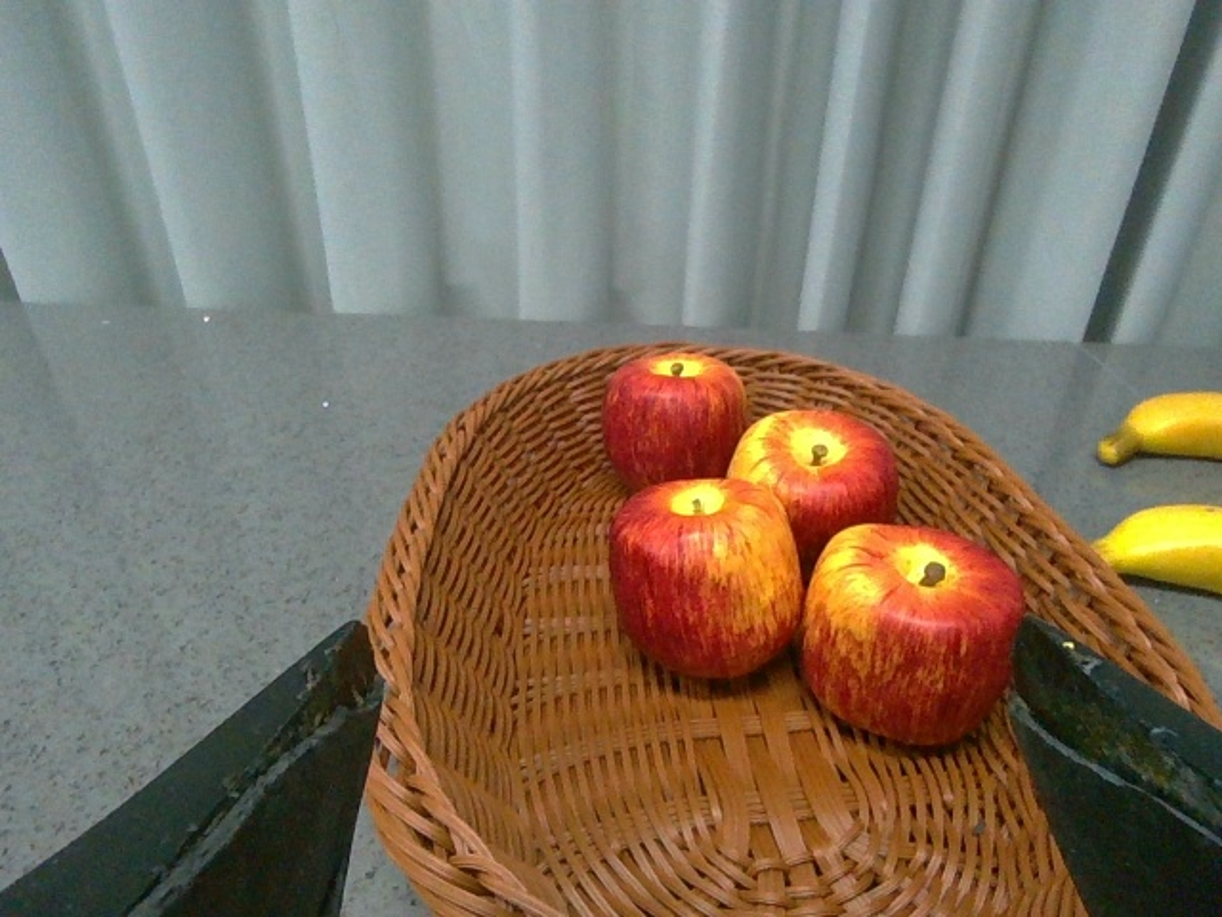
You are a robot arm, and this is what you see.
Question: Looking at the front of a transparency of this image, is the banana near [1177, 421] on the left or right of the apple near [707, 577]?
Answer: right

Question: Suppose someone mistakenly exchanged the positions of the apple and the banana. Would the banana end up on the right or left of the apple from this camera's view?
Answer: left

Question: In a depth image where larger numbers mean farther from the camera, which would have the larger value, the apple or the banana?
Answer: the banana

